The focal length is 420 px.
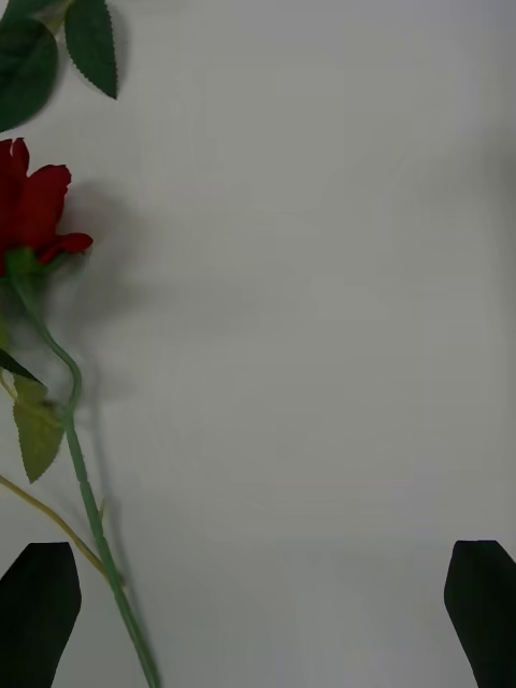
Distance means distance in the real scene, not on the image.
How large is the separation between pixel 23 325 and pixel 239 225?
0.484 feet

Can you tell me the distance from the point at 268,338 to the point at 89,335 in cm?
10.7

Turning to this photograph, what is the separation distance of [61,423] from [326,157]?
0.210 metres

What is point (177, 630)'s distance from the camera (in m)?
0.239

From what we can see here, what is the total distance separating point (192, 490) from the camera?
0.235m

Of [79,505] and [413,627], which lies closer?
[413,627]

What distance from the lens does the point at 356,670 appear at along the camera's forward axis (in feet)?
0.707

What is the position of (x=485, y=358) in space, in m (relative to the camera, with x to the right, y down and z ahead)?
(0.110, 0.006, 0.198)

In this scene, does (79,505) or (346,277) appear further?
(79,505)

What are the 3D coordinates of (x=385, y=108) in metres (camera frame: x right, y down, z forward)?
(0.065, -0.116, 0.205)

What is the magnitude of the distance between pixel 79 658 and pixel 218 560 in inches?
4.57

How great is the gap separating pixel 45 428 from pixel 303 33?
0.856ft

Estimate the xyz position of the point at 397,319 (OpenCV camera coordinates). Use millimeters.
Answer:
(71, -13, 206)

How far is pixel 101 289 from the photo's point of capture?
245mm

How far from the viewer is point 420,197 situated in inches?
7.96

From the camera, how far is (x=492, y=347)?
0.196 meters

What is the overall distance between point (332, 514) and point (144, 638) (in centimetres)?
13.7

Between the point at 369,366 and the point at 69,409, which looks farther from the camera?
the point at 69,409

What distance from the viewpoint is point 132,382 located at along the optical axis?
9.51 inches

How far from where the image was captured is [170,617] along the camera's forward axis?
240 millimetres

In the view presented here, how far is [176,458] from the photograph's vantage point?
0.775 feet
